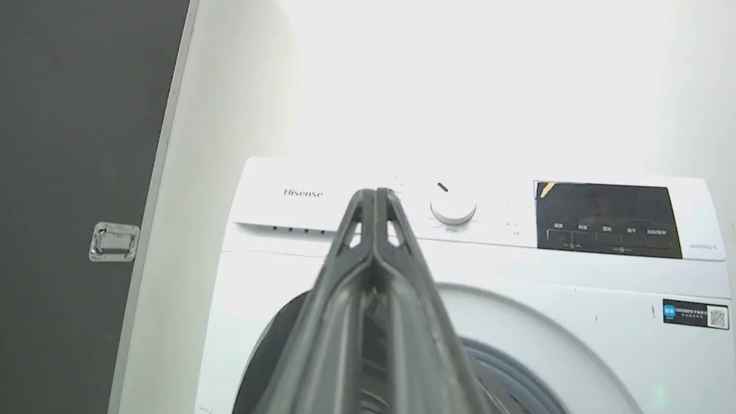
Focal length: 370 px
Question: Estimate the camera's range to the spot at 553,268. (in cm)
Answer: The spot at 553,268 appears at a camera distance of 38.8cm.

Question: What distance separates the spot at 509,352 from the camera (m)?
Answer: In camera coordinates, the spot at 509,352 has a depth of 0.412m.

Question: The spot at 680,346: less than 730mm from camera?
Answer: yes

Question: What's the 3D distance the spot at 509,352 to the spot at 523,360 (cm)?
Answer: In the real scene, the spot at 509,352 and the spot at 523,360 are separated by 1.8cm, point to point.

